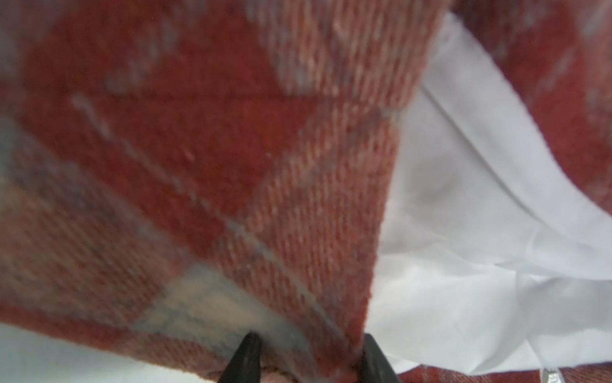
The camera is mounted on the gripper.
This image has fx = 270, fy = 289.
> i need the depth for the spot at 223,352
Approx. 95 millimeters
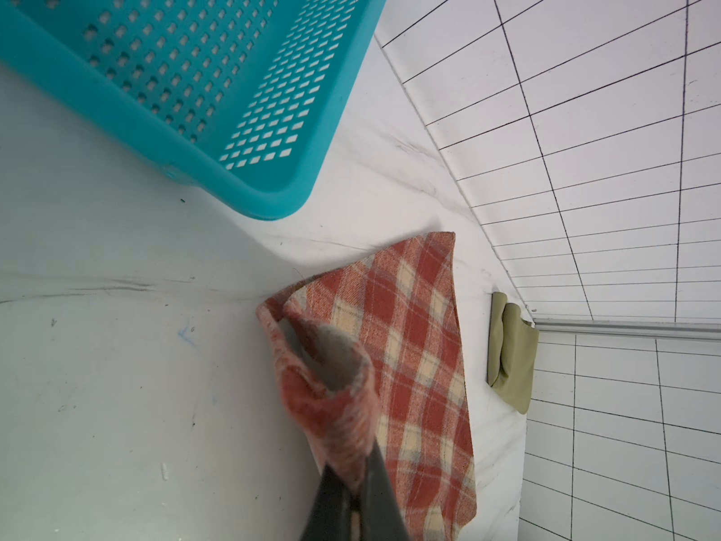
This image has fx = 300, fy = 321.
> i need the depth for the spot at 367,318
Approx. 342 millimeters
